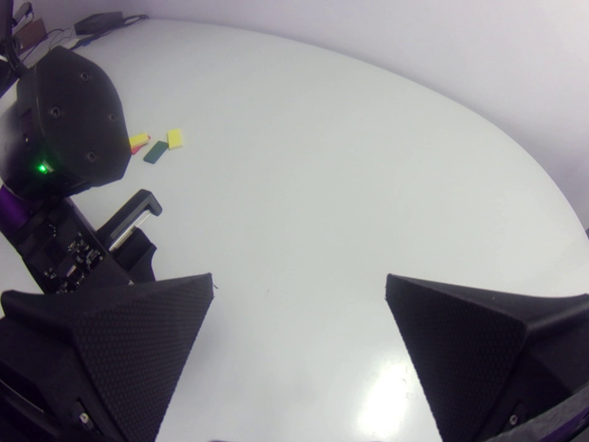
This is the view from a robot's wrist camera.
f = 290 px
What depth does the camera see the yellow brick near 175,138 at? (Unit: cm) about 39.7 cm
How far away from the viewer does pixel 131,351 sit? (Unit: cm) about 6.0 cm
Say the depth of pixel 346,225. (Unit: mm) about 346 mm
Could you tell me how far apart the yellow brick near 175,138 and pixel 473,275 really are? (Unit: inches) about 18.5 in
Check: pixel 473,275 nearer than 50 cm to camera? yes
